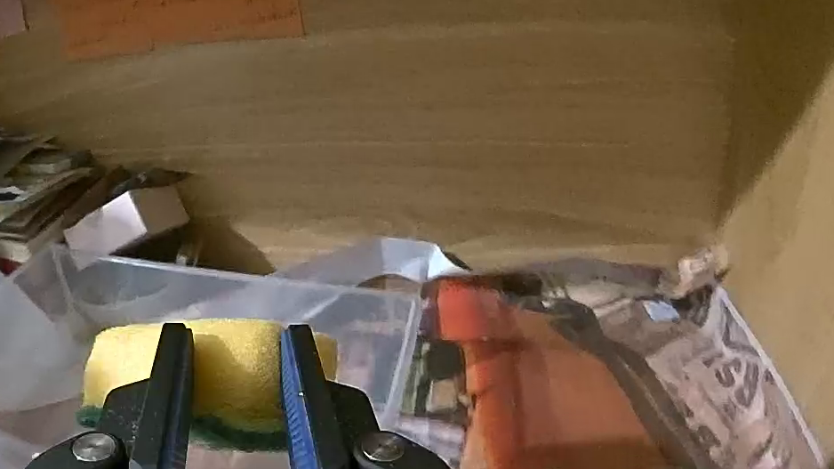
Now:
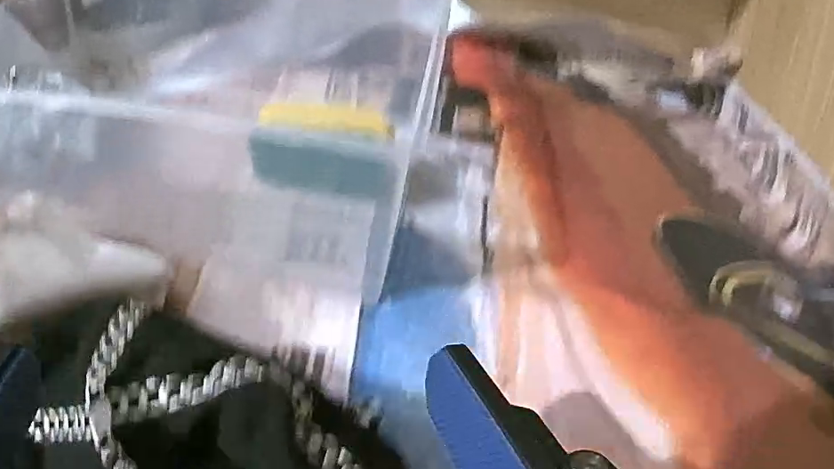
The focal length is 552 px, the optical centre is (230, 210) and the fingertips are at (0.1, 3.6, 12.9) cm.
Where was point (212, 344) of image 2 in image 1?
out of view
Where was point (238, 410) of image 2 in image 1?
out of view
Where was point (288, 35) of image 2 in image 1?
[273, 303]
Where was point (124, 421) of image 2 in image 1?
out of view
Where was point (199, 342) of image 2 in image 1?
out of view
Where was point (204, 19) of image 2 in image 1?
[192, 295]
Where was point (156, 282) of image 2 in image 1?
out of view
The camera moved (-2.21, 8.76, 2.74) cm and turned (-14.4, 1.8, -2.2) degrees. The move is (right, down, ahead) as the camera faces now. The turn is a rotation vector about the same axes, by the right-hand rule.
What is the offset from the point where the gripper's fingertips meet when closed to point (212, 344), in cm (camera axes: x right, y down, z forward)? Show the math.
In image 1: out of view, so can't triangulate
Depth by eye ≈ 13.4 cm
Right of the camera = (x - centre x) * depth / focal length = (212 - 230) * 13.4 / 552 = -0.4 cm
Down from the camera = (y - centre y) * depth / focal length = (344 - 210) * 13.4 / 552 = 3.3 cm
Offset = (right, down, depth) - fingertips = (-0.4, 3.3, 13.4) - (0.1, 3.6, 12.9) = (-0.5, -0.3, 0.5) cm
Between the fingers? maybe
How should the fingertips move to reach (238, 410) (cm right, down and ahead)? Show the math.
In image 1: out of view, so can't triangulate
Depth by eye ≈ 11.2 cm
Right of the camera ≈ 0.2 cm
Down from the camera ≈ 4.3 cm
Offset = (right, down, depth) - fingertips = (0.2, 4.3, 11.2) - (0.1, 3.6, 12.9) = (0.1, 0.7, -1.7) cm
Between the fingers? yes
